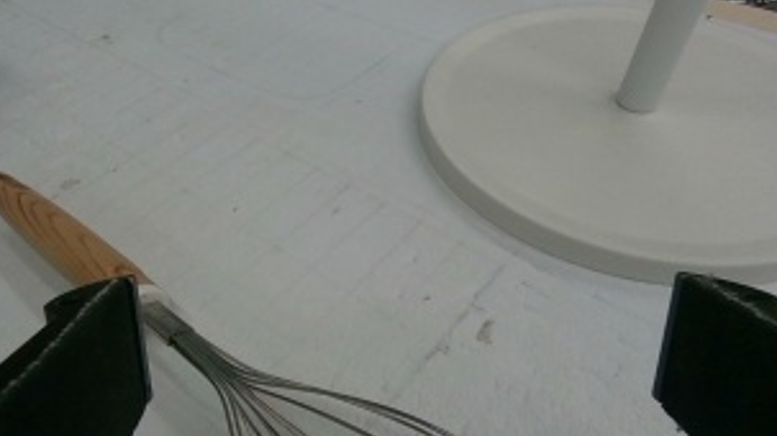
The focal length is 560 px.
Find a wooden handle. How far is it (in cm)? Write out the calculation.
Position in the image: (67, 242)
Edge pixels: (43, 256), (72, 217)
Span in pixels = sqrt((72 - 43)**2 + (256 - 217)**2) = 49 px
Physical span ~ 1.8 cm
Depth = focal length * physical span / span in pixels = 560 * 1.8 / 49 = 20.6 cm
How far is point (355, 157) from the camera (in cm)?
26.3
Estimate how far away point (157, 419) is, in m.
0.18
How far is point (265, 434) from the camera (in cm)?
17.3
